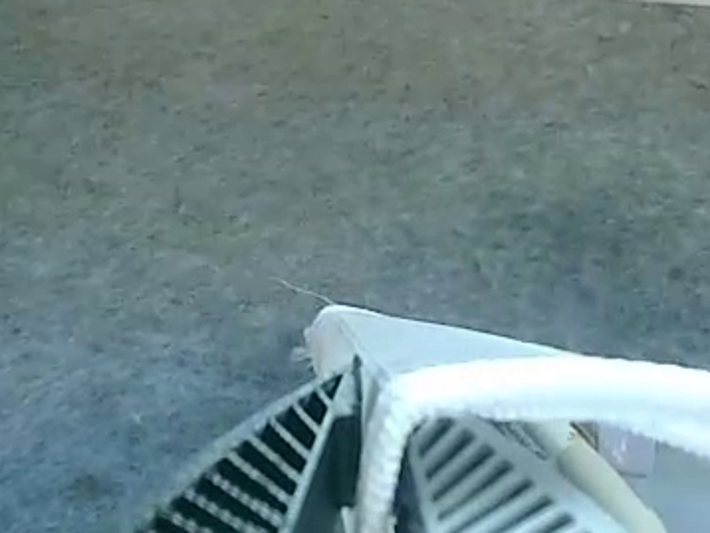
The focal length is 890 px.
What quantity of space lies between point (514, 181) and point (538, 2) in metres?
0.175

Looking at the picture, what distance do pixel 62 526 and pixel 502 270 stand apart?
0.197 m

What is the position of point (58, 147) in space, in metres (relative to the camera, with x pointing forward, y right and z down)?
(0.496, -0.161, -0.065)

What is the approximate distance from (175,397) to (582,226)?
0.190m

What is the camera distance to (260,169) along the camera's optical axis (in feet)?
1.506

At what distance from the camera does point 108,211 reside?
44.9cm

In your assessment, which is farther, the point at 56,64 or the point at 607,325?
the point at 56,64

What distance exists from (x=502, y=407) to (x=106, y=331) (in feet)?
0.979

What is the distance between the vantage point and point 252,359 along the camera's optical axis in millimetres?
366

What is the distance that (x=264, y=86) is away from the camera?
0.517m

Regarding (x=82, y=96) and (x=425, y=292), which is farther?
(x=82, y=96)

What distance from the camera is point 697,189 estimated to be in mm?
407

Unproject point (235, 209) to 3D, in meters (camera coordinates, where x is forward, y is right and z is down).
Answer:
(0.439, -0.058, -0.028)

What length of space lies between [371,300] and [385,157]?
0.101m

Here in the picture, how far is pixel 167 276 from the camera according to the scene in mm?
409

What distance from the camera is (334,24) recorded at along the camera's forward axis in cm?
55.9

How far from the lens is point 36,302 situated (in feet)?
1.336

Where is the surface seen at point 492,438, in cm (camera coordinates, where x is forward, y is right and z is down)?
(11.2, 1.7, 2.1)

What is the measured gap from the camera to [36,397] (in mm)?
366

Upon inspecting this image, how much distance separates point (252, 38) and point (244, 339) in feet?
0.829
